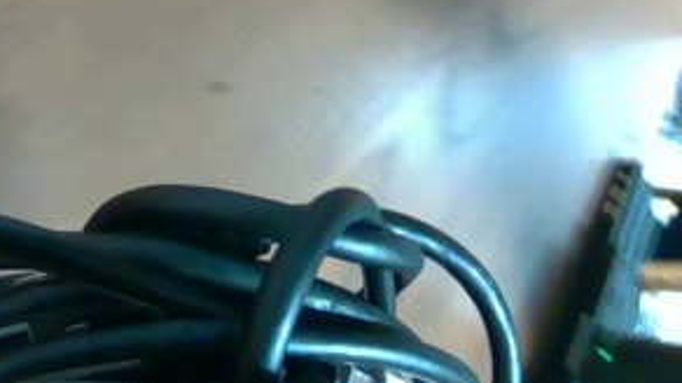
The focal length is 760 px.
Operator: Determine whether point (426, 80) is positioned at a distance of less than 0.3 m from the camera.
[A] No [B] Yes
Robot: [A] No
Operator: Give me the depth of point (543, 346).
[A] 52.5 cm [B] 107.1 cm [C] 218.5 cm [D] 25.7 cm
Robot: [A] 52.5 cm
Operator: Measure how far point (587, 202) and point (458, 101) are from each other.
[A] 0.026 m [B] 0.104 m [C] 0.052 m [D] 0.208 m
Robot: [D] 0.208 m
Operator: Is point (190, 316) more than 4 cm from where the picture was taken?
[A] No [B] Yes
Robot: [B] Yes
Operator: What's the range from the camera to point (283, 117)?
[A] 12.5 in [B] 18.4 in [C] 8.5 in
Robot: [A] 12.5 in
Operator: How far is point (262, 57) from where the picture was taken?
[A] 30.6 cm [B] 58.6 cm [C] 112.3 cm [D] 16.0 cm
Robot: [A] 30.6 cm
